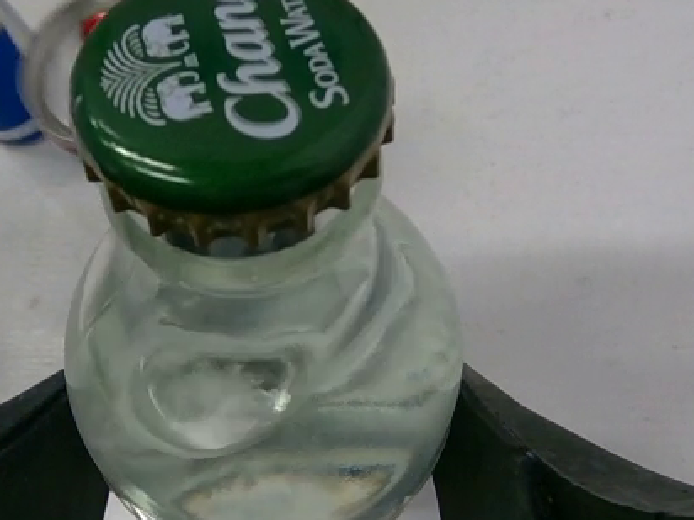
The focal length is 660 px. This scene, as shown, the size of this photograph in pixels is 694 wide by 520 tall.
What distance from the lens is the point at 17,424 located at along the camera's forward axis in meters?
0.093

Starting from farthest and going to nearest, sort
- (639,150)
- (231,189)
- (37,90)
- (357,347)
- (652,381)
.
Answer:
(639,150) → (652,381) → (37,90) → (357,347) → (231,189)

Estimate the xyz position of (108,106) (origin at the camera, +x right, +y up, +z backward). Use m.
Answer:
(-0.022, 0.014, -0.060)

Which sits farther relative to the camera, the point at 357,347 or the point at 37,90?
the point at 37,90

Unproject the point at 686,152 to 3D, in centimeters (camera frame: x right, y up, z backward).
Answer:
(14.3, 4.5, -29.0)

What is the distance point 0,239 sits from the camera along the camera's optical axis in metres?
0.314

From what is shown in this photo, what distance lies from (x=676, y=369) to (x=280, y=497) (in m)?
0.222

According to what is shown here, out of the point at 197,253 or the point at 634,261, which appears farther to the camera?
the point at 634,261

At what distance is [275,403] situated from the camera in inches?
3.18

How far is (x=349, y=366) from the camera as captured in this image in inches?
3.23

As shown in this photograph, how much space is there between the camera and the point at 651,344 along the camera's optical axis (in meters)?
0.266

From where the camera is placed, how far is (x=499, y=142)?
301mm

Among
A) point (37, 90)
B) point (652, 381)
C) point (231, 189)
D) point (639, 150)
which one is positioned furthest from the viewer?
point (639, 150)

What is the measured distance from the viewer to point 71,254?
12.06 inches

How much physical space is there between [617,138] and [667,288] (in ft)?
0.226

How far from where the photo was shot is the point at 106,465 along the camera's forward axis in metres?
0.093

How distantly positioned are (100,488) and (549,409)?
18.7 centimetres

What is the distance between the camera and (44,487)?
0.327 ft

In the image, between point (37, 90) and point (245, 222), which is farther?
point (37, 90)

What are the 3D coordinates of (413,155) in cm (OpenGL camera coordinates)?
(2.9, 4.7, -30.4)

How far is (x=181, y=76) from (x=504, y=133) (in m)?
0.259

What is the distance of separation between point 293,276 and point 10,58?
27.0cm

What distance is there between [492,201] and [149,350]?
23.1 centimetres
